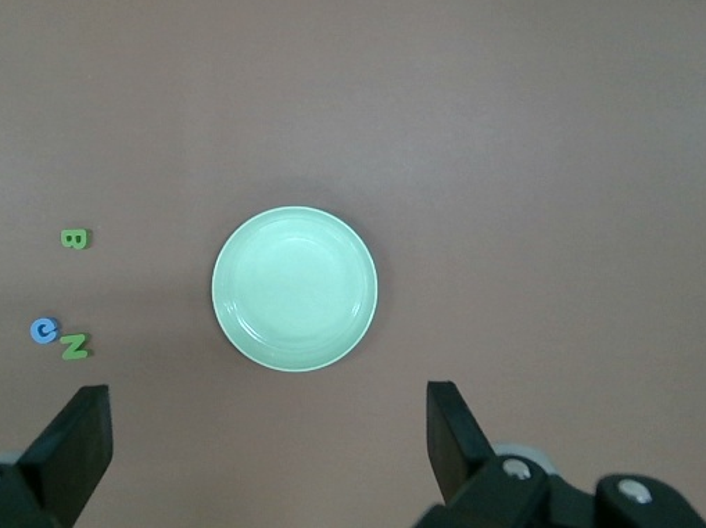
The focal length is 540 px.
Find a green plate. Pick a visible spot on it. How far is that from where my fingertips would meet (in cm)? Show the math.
Where the fingertips would meet: pixel (268, 392), depth: about 16.4 cm
Green plate: pixel (293, 282), depth: about 66.3 cm
Forward = object depth - fingertip depth = 66.3 - 16.4 = 49.9 cm
Right of the fingertips: about -0.3 cm
Down from the fingertips: about 4.4 cm
Straight-line distance = sqrt(forward^2 + right^2 + down^2) = sqrt(49.9^2 + (-0.3)^2 + 4.4^2) = 50.1 cm
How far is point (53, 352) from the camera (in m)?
0.67
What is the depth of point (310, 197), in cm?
66.8
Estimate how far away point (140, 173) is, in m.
0.67
